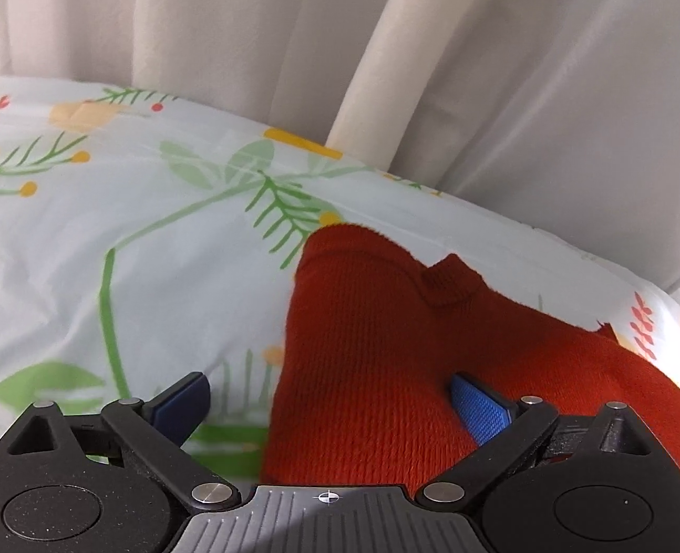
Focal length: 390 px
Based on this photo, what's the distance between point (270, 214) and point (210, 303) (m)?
About 0.070 meters
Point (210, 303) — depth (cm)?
About 17.9 centimeters
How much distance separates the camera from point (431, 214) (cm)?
About 26.4 centimeters
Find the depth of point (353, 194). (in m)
About 0.253 meters
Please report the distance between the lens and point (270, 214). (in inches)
About 8.8 inches
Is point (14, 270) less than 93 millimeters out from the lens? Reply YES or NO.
NO
